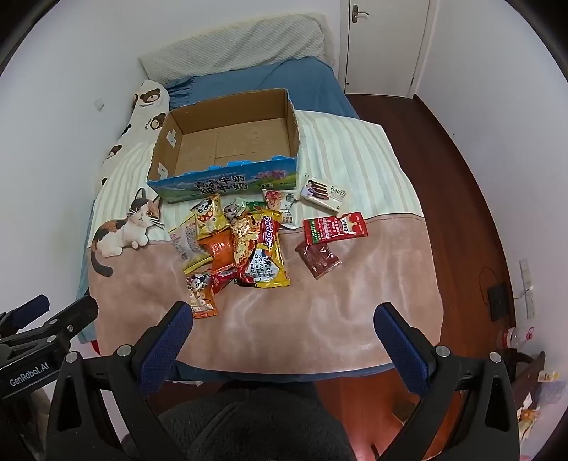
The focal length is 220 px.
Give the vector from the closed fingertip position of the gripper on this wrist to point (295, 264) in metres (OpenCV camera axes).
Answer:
(0.027, 0.016, 0.341)

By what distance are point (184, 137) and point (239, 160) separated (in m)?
0.219

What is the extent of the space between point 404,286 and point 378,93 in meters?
2.280

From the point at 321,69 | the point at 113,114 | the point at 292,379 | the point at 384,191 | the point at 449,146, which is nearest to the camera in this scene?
the point at 292,379

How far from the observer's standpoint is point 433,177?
1.367 m

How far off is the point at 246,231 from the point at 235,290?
5.21 inches

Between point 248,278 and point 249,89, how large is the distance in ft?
4.376

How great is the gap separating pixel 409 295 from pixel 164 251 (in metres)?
0.567

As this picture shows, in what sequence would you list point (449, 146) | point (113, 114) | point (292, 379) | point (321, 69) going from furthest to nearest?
point (449, 146)
point (321, 69)
point (113, 114)
point (292, 379)

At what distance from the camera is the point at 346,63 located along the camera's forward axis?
1.471 m

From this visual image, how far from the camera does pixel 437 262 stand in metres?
1.140

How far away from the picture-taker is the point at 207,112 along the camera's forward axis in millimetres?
511

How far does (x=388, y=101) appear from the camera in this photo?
174.4 centimetres

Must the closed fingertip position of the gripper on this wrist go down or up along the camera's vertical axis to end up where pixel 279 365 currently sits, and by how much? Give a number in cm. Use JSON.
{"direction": "down", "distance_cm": 20.7}

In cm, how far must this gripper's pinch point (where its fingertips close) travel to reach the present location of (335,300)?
32.3

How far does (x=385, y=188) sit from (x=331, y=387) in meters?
1.013

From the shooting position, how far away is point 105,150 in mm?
963

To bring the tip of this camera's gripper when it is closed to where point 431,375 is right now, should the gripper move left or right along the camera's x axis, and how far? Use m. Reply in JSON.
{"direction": "right", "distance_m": 0.055}

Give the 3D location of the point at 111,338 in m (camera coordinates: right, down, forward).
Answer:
(-0.451, 0.262, 0.403)

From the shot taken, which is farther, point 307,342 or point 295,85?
point 295,85

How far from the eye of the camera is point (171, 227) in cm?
49.1

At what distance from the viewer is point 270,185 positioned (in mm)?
483

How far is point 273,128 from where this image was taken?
1.807ft

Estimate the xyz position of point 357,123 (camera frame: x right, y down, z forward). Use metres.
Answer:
(0.236, -0.363, 0.590)

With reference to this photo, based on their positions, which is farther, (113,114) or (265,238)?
(113,114)

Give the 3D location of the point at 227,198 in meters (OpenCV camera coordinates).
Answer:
(-0.129, -0.098, 0.505)

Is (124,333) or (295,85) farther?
(295,85)
